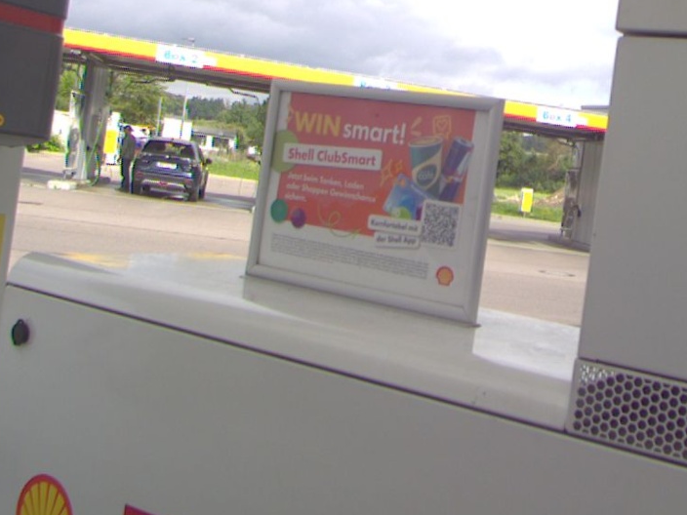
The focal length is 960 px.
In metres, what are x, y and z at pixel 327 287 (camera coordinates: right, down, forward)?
(-0.17, 0.39, 13.80)

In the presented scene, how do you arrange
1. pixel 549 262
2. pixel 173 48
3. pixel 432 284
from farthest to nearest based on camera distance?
pixel 173 48 → pixel 549 262 → pixel 432 284

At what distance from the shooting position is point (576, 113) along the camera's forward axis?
2502 centimetres

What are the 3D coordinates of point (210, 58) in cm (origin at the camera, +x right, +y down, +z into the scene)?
(-319, -478, 2430)

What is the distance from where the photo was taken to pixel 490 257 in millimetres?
22135

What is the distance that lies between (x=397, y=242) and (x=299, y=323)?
13.5m

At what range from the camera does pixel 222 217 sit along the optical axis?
74.6 ft

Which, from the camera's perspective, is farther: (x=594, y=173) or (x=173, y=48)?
(x=594, y=173)

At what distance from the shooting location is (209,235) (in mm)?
18173

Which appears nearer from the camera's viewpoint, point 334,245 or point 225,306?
point 225,306

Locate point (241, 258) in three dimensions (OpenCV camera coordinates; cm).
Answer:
(-155, 0, 1574)

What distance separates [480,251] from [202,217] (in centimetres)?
652

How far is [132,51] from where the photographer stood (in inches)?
952

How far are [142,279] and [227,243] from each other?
16.9ft

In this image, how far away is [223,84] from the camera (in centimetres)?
3020

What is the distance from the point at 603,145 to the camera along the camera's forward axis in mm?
27427

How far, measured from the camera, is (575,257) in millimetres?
24173

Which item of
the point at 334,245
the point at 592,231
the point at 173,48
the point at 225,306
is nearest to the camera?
the point at 225,306

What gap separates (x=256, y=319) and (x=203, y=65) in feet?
52.8

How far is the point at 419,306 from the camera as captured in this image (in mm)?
12924

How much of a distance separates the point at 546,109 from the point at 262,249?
430 inches

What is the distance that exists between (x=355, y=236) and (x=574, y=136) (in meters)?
9.21
